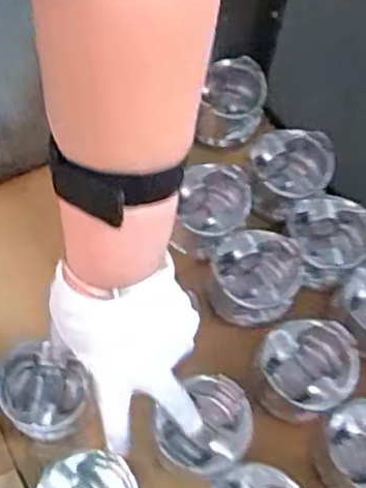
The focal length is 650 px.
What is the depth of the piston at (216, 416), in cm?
58.0
